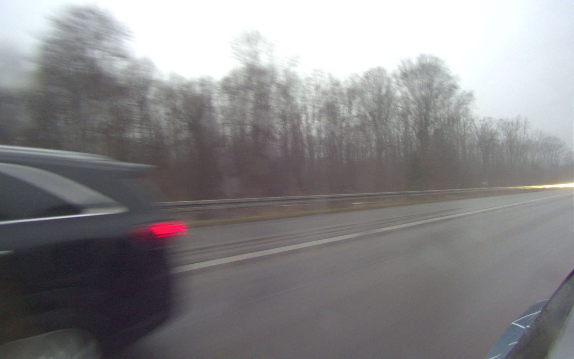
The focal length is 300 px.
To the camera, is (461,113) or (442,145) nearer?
(442,145)

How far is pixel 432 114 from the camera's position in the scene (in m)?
52.6

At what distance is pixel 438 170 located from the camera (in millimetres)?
46644

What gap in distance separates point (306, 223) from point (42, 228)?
824cm

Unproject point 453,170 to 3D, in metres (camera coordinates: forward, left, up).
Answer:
(47.47, -27.24, 0.92)

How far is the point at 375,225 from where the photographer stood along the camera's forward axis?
941 cm

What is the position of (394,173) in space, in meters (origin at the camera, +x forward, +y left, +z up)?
(51.21, -19.18, 0.37)

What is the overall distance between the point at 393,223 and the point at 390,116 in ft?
179

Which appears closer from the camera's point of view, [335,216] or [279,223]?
[279,223]

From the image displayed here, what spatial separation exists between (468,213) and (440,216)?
1.97m

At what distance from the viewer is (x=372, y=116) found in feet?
189

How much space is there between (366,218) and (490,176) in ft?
213

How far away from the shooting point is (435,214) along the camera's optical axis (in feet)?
41.1

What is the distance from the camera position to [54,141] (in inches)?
76.9

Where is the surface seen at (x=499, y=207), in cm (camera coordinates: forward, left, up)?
(1614, -1176, -163)

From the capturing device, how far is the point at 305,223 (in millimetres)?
9692

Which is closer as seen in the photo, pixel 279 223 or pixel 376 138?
pixel 279 223

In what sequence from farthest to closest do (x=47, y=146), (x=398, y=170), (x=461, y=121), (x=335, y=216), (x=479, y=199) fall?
1. (x=461, y=121)
2. (x=398, y=170)
3. (x=479, y=199)
4. (x=335, y=216)
5. (x=47, y=146)

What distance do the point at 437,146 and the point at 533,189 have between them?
1350 centimetres

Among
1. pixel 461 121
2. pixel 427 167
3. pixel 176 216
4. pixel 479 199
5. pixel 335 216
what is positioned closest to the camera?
pixel 335 216

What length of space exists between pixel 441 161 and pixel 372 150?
1243cm

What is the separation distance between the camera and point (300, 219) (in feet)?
35.6

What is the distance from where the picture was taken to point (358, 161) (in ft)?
181
